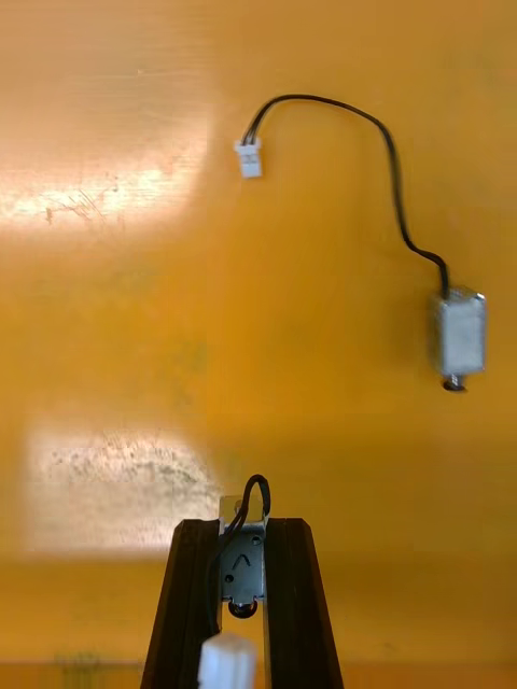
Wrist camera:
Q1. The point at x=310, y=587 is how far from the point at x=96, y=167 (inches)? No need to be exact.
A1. 4 in

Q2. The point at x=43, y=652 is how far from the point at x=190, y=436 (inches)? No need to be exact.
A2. 4 in

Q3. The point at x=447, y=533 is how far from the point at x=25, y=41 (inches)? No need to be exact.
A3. 7 in

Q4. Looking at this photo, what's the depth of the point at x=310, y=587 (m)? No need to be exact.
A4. 0.08 m

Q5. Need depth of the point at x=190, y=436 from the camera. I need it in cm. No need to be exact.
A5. 13 cm

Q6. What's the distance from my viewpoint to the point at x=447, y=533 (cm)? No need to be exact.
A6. 14 cm

